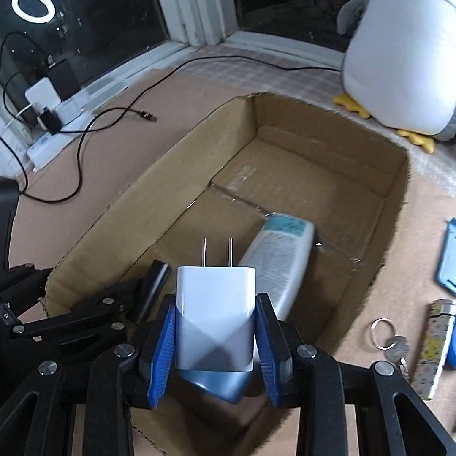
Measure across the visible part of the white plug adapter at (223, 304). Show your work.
Actual size: about 3.2 cm
Endpoints: (176, 304), (254, 305)
Size in the image = sqrt((254 - 176)^2 + (305 - 304)^2) = 78 px
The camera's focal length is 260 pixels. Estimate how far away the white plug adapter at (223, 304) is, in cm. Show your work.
Distance from the camera = focal length * actual size / size in the image = 260 * 3.2 / 78 = 10.7 cm
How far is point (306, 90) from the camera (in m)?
0.321
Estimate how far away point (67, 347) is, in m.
0.105
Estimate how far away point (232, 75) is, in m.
0.371
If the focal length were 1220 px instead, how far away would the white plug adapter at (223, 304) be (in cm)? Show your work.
Distance from the camera = focal length * actual size / size in the image = 1220 * 3.2 / 78 = 50.1 cm
